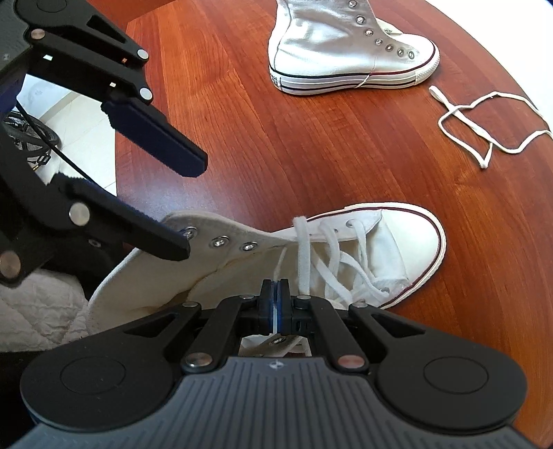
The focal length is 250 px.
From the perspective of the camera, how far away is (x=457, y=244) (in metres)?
0.213

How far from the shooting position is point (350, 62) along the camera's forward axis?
23.7cm

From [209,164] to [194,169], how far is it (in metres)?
0.150

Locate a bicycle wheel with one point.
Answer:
(31,137)

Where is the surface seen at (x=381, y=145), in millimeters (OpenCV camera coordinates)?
(115, -84, 251)

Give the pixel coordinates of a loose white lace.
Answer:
[484, 114]

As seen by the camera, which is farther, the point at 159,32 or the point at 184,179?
the point at 159,32

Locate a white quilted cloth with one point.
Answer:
(35,311)

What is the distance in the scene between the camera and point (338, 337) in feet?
0.221

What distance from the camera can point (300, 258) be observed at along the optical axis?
0.497 feet

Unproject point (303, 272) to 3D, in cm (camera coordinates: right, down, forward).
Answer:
(1.7, 2.9, 15.1)

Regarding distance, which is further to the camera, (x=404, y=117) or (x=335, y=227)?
(x=404, y=117)

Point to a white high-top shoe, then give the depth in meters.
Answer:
[397,241], 0.178 meters

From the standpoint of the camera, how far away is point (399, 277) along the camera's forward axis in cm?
16.8

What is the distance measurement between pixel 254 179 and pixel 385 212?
0.426 feet

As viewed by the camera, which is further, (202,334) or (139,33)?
(139,33)

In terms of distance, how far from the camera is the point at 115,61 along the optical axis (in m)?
0.088

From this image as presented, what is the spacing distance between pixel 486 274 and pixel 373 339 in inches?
9.23

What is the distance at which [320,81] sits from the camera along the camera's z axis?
0.254m

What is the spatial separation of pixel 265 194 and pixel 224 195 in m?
0.041

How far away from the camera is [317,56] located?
0.233 meters
